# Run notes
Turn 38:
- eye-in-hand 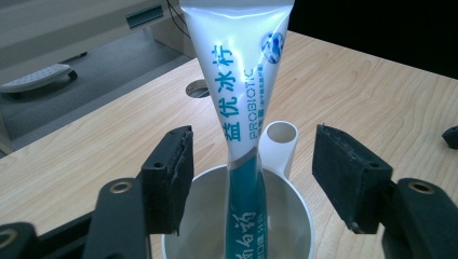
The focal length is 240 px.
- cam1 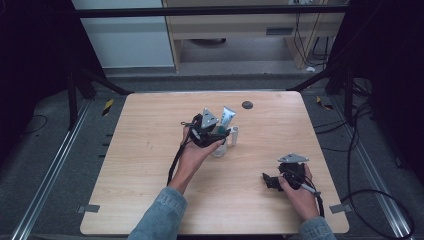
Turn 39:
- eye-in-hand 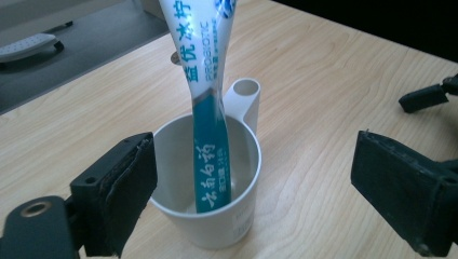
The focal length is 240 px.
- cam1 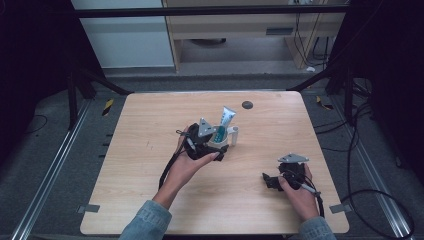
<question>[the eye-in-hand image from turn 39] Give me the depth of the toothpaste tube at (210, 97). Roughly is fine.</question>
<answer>The distance from the camera to the toothpaste tube at (210, 97) is 124 mm.</answer>
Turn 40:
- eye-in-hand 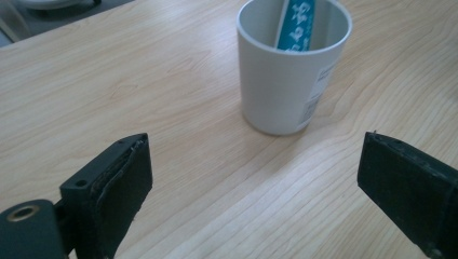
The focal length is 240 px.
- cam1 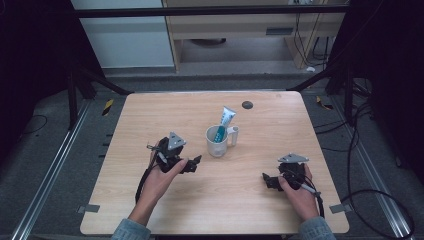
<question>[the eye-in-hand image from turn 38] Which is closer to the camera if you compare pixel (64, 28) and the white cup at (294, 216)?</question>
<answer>Weighing pixel (64, 28) against the white cup at (294, 216) for camera distance, the nearer is the white cup at (294, 216).</answer>
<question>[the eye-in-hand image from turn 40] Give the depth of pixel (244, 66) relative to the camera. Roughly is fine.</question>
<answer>The z-distance from the camera to pixel (244, 66) is 170 mm.</answer>
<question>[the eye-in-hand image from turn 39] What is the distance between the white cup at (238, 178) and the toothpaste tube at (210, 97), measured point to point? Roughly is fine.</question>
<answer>The white cup at (238, 178) and the toothpaste tube at (210, 97) sit about 94 mm from each other.</answer>
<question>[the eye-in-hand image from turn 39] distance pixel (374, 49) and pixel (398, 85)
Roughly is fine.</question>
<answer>From pixel (374, 49) to pixel (398, 85) it is 86 mm.</answer>
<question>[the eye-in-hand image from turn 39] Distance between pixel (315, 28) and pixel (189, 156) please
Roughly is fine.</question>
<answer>The straight-line distance between pixel (315, 28) and pixel (189, 156) is 353 mm.</answer>
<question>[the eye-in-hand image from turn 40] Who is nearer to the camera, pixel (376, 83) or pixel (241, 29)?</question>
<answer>Of the two, pixel (376, 83) and pixel (241, 29), the one nearest the camera is pixel (241, 29).</answer>
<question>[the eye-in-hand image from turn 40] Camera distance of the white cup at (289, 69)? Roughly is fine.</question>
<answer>The white cup at (289, 69) has a depth from the camera of 147 mm.</answer>
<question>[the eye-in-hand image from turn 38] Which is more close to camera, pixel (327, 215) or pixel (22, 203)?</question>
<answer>Pixel (327, 215) and pixel (22, 203) differ in depth, and the closer of them is pixel (327, 215).</answer>
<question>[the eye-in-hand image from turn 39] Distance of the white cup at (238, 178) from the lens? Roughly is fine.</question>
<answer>Seen from the camera, the white cup at (238, 178) lies at a depth of 196 mm.</answer>
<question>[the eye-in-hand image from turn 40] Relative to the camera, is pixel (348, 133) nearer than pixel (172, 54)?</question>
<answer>yes</answer>
